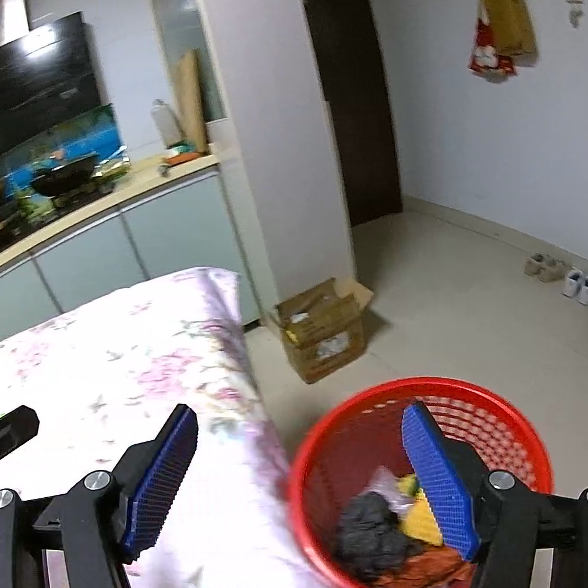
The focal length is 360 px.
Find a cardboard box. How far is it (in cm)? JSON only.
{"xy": [324, 328], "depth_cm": 118.2}
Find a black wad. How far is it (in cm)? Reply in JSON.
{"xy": [371, 538], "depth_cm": 24.4}
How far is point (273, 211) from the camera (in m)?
1.086
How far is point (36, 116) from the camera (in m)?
1.056
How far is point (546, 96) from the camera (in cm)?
113.3
